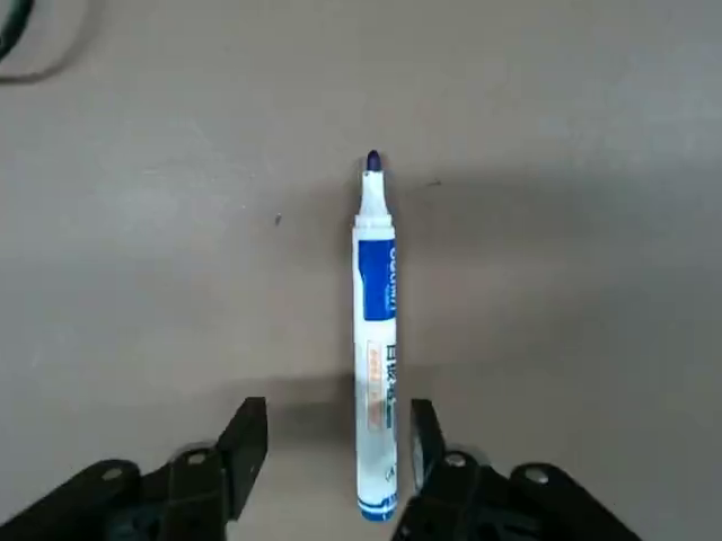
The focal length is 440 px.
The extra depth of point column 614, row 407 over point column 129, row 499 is 71 mm.
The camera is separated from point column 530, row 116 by 154 mm.
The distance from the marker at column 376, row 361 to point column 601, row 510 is 81 mm.
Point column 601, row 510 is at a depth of 88 mm.
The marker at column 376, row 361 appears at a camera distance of 154 mm.
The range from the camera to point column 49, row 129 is 156 mm.
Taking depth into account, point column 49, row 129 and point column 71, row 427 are 115 mm apart.
